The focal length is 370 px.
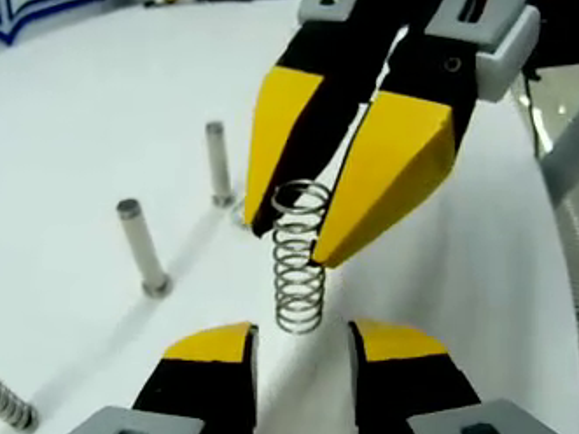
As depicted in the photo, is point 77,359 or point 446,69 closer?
point 446,69

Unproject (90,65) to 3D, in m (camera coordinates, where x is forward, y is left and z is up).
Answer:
(0.528, 0.344, 0.243)

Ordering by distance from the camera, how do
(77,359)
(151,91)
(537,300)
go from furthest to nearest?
(151,91) > (537,300) > (77,359)

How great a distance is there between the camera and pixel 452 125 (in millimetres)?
82

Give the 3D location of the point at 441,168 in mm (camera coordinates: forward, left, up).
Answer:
(89, -39, 11)

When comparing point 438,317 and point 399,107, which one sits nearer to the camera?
point 399,107

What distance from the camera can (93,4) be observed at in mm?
1962

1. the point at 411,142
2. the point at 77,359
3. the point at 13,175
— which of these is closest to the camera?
the point at 411,142

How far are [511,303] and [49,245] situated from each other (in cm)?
28.5

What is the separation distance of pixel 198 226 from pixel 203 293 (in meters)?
0.054

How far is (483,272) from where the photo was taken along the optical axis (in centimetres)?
19.8

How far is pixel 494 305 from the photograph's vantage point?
0.178 metres

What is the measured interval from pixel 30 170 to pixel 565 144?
1.597 ft

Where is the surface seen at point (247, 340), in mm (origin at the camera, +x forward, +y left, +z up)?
(101, 12, -35)

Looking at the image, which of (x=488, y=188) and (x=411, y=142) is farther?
(x=488, y=188)

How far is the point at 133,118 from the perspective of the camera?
0.357m

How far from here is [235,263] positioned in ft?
0.691

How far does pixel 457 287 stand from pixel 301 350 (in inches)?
3.65

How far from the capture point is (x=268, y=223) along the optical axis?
103 mm

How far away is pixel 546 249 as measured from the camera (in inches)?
8.07

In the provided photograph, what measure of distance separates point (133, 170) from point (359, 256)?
0.623ft

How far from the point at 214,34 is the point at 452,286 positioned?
25.95 inches

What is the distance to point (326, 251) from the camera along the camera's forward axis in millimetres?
89
